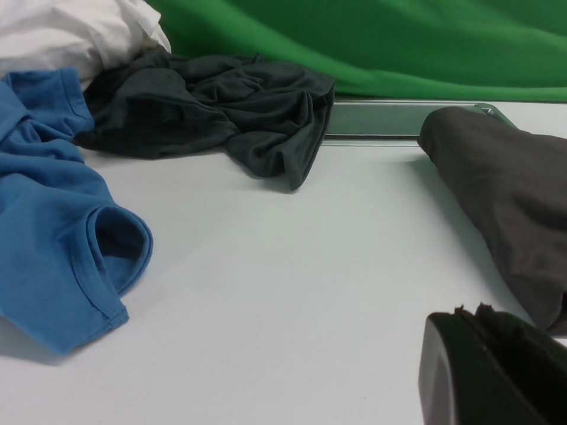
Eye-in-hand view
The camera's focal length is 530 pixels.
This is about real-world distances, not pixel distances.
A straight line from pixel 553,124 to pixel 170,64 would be 44 cm long.
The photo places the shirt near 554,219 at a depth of 39 cm.
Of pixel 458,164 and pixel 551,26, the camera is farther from pixel 551,26.
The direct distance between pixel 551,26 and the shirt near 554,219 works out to 34 cm.
